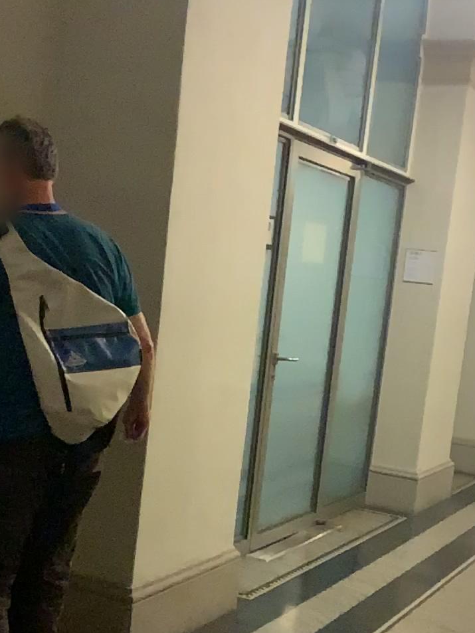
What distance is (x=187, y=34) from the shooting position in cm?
388

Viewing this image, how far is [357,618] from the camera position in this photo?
453cm

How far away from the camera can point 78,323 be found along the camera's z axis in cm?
297

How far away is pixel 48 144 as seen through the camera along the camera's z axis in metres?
3.96

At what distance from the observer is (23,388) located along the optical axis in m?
2.95

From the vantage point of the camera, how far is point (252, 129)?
4.28m

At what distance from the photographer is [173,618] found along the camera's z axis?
14.1ft

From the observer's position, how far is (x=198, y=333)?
163 inches

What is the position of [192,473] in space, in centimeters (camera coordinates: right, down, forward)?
(-18, 63, 422)

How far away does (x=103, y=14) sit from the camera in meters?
3.89
